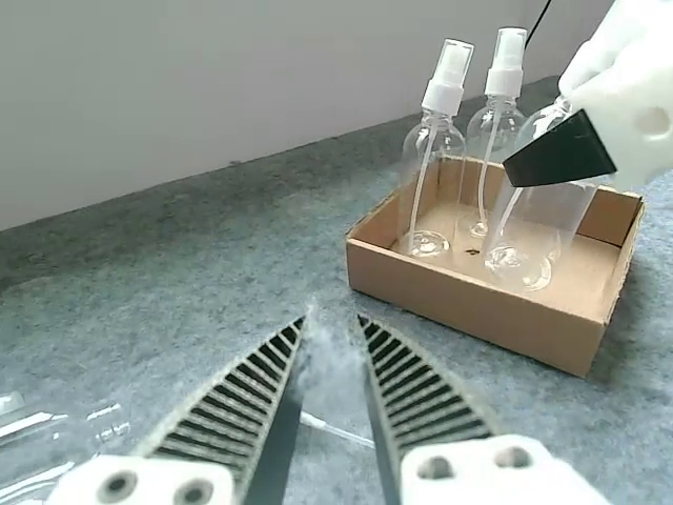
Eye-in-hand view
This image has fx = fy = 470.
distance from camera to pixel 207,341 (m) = 0.292
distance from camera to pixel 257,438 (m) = 0.089
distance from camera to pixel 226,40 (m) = 0.430
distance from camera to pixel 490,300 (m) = 0.261
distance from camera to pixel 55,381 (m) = 0.271
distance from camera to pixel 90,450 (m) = 0.235
